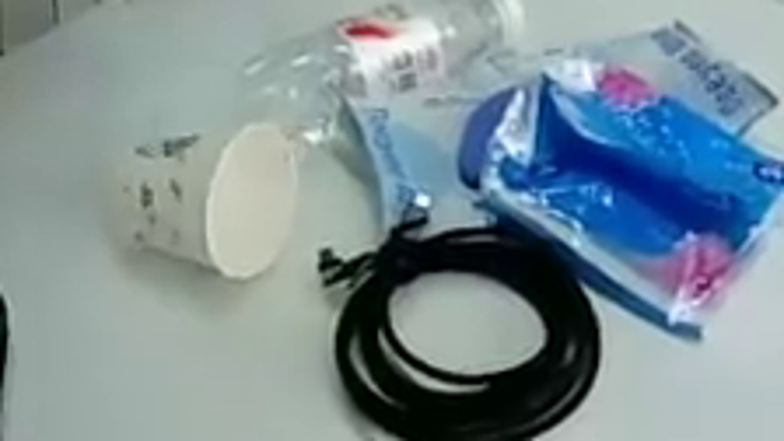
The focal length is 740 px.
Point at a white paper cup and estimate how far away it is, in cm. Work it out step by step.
Location: (204, 201)
Edges: (206, 134), (206, 264)
Span in the image = 264 - 134 = 130 px
Physical span ≈ 6.0 cm
Distance from the camera = focal length · physical span / span in the image = 740 · 6.0 / 130 = 34.2 cm
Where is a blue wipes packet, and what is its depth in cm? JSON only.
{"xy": [603, 162], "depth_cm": 33.7}
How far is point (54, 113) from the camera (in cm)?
49.1
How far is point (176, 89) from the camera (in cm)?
49.0
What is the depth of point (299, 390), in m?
0.299
